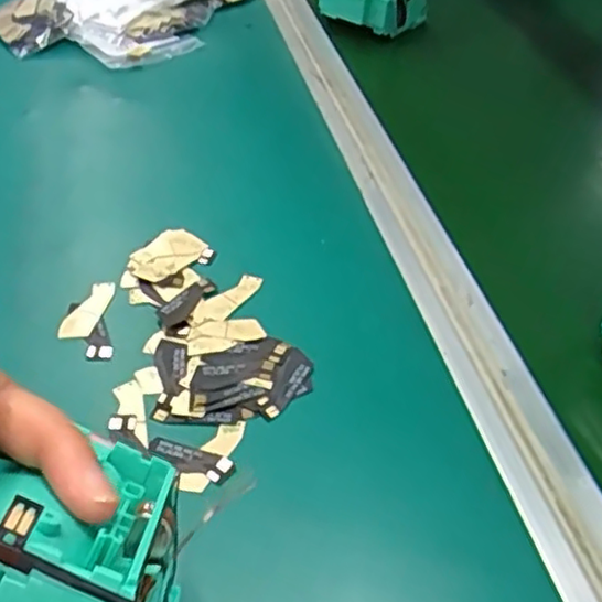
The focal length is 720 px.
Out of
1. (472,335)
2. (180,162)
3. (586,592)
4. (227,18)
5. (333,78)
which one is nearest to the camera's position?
(586,592)

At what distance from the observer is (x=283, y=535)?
0.270 m

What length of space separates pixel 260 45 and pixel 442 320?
12.15 inches

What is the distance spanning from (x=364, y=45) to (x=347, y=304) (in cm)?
31.3

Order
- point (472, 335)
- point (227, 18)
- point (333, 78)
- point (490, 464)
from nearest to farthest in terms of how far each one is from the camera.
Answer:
point (490, 464) → point (472, 335) → point (333, 78) → point (227, 18)

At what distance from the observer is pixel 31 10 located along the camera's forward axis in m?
0.545

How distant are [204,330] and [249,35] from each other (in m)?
0.321

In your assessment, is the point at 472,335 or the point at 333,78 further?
the point at 333,78

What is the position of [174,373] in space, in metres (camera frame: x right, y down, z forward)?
(-0.054, 0.031, 0.316)

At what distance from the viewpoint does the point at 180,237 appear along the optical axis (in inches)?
15.05

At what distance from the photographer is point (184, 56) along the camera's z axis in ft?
1.754

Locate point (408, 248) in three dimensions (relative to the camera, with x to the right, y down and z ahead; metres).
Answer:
(0.059, -0.029, 0.391)

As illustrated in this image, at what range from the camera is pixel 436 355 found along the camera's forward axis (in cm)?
33.2

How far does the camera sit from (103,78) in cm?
51.2

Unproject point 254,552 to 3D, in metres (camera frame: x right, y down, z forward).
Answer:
(-0.017, 0.091, 0.265)

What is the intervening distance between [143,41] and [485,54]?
0.907 feet

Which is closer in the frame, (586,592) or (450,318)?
(586,592)

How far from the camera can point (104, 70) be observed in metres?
0.515

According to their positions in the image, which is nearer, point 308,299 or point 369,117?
point 308,299

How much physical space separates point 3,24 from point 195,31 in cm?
13.8

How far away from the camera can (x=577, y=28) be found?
663mm

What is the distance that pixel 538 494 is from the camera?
282 mm
